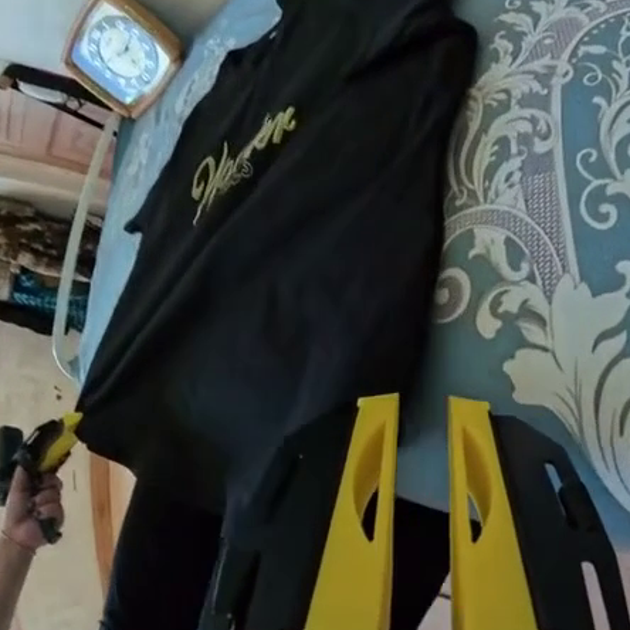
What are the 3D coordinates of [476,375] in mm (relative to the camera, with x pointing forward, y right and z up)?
(203, 87, -31)

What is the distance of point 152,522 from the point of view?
1.513 ft

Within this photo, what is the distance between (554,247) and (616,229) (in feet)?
0.115

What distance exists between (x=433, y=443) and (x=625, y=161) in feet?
0.638

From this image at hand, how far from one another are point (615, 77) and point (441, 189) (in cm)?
13.6

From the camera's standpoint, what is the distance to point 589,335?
0.160 m

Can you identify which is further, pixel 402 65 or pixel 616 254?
pixel 402 65

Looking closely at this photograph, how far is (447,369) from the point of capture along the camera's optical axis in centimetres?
21.9

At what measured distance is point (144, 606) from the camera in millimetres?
414

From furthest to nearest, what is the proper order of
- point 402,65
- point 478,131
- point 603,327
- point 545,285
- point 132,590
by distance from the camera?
point 132,590 → point 402,65 → point 478,131 → point 545,285 → point 603,327

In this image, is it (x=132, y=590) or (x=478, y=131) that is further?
(x=132, y=590)

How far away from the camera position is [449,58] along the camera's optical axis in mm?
273

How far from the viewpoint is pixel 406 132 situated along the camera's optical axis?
0.281 metres

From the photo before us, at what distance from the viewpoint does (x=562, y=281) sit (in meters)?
0.178

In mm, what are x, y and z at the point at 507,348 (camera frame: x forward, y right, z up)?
(193, 101, -15)

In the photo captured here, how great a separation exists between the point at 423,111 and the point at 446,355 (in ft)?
0.607

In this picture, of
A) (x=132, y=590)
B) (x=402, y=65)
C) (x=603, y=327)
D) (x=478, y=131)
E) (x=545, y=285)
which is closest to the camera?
(x=603, y=327)

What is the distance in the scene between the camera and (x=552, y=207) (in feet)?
0.633

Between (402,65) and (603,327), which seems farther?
(402,65)

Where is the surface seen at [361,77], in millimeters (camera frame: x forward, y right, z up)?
(343, 29, 220)

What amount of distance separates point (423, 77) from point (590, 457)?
0.297m

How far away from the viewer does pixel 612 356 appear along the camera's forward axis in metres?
0.148

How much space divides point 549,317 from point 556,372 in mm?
30
